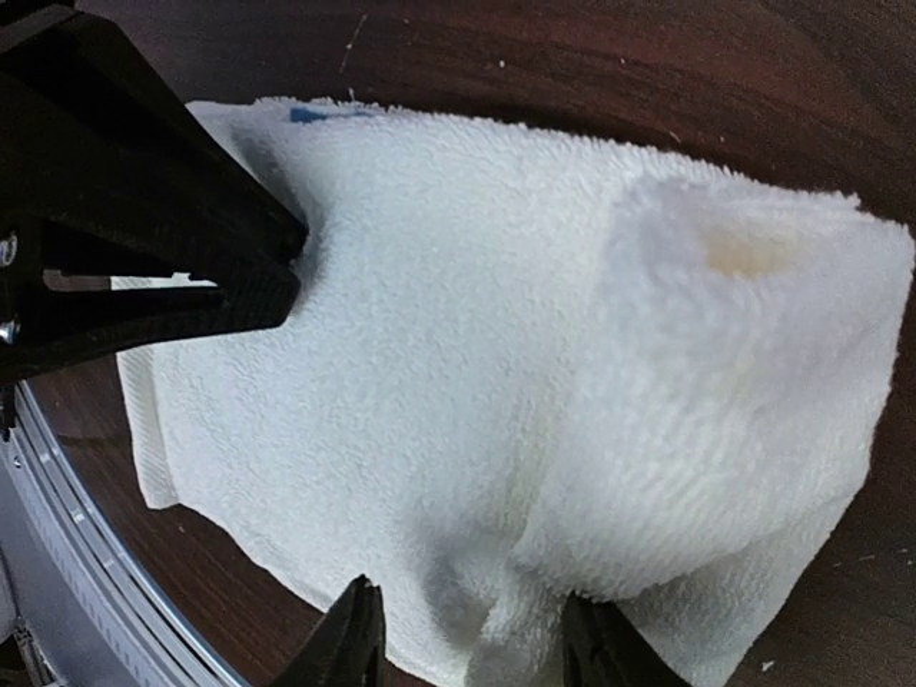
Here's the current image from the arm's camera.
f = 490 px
Getting the TCP in line with the white towel at 587,365 takes 1.9 centimetres to the right and 5.2 centimetres up.
The approach-axis offset between the TCP and the white towel at 587,365 is 0.8 centimetres.
